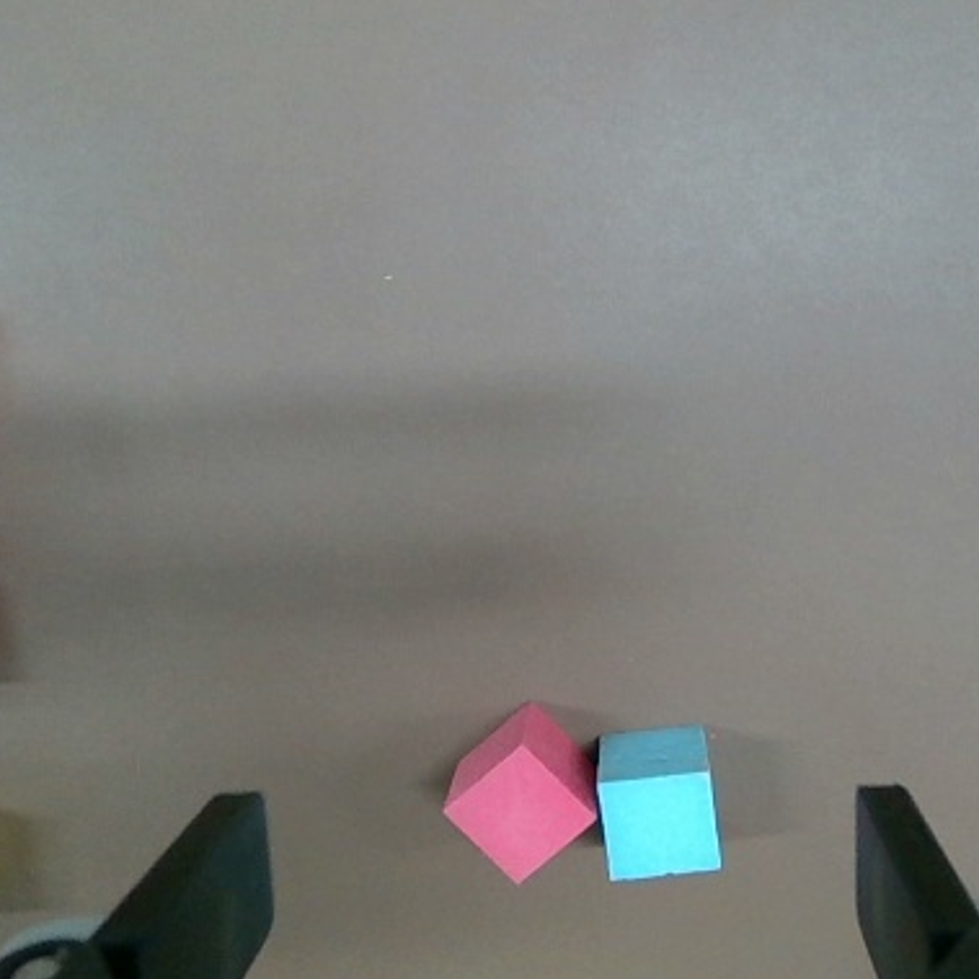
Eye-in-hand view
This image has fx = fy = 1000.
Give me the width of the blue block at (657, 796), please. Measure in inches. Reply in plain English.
The blue block at (657, 796) has a width of 2.4 inches.
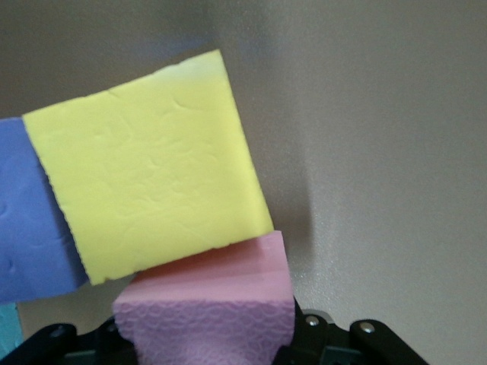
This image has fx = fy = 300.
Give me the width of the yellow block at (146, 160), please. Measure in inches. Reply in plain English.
The yellow block at (146, 160) has a width of 2.5 inches.
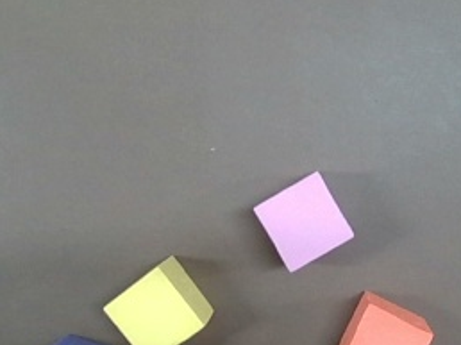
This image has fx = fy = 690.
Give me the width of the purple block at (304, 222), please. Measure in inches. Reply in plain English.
The purple block at (304, 222) has a width of 2.2 inches.
